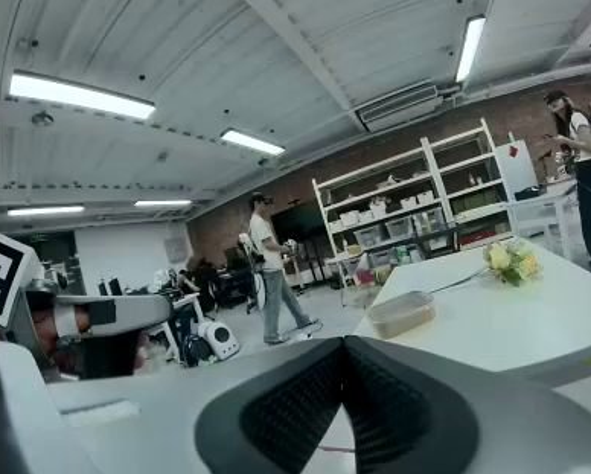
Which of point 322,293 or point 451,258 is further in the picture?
point 322,293

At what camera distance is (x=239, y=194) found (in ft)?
17.08

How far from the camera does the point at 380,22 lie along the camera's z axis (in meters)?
1.66

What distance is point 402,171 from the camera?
365.9 centimetres

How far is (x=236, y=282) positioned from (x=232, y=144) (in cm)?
266.5

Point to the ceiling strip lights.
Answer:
(79, 96)

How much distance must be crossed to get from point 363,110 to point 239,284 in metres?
3.97

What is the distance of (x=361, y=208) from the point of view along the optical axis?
402.0 cm

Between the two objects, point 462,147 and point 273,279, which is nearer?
point 273,279

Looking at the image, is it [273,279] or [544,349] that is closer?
[544,349]

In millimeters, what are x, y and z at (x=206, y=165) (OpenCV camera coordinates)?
(-1703, -1321, 4233)

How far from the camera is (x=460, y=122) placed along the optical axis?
121.12 inches

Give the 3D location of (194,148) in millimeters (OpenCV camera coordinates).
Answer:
(-1595, -1333, 3401)

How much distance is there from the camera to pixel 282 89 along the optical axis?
259.4 cm

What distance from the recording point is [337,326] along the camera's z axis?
246.4 centimetres

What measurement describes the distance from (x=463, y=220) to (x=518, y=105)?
8.130ft

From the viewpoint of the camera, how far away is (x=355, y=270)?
3790mm

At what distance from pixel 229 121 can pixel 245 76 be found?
0.87m
